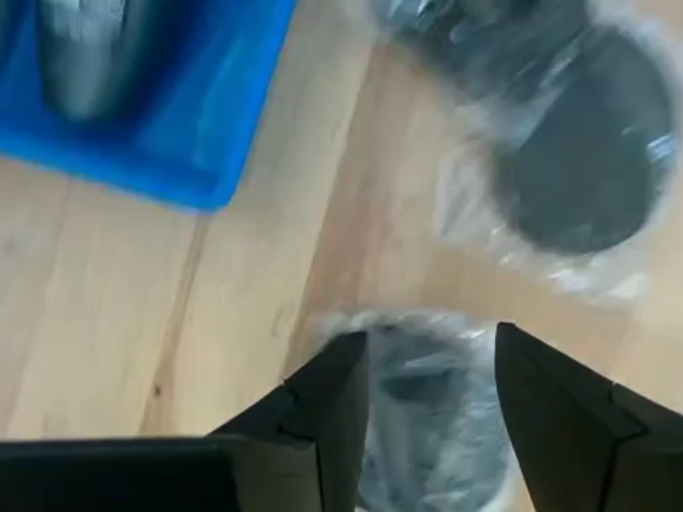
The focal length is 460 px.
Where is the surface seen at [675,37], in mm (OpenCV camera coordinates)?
(150, -98, 192)

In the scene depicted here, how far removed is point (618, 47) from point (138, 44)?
0.19 m

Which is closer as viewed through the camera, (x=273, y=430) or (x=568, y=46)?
(x=273, y=430)

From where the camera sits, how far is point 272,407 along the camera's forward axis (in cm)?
6.9

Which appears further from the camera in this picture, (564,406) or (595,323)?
(595,323)

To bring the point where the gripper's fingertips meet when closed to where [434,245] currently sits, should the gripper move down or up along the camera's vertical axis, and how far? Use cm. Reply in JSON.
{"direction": "up", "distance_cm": 2.5}

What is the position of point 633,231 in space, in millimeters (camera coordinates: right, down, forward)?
(131, -11, 193)

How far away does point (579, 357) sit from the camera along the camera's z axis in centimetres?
19.4

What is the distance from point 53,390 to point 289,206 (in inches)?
4.45

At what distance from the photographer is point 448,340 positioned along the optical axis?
0.19m

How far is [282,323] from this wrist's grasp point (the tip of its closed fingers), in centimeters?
9.1

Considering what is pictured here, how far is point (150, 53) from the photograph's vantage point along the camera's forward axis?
167 millimetres

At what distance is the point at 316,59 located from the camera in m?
0.19

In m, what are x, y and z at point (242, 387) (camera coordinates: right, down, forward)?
(-0.039, 0.052, 0.187)

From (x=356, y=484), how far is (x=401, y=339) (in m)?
0.10

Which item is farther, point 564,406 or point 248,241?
point 248,241

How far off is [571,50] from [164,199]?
0.17 metres

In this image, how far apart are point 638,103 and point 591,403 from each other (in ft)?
0.59

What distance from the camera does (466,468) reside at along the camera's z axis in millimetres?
183

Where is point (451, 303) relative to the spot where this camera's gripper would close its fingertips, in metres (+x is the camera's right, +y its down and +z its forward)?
(0.026, 0.000, 0.082)

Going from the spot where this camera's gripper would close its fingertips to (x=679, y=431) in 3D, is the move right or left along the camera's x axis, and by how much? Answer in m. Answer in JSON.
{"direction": "right", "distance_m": 0.023}

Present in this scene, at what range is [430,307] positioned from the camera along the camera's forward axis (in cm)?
19.0

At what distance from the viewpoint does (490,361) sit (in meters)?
0.19

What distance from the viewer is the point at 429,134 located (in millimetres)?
188

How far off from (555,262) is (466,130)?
0.226ft
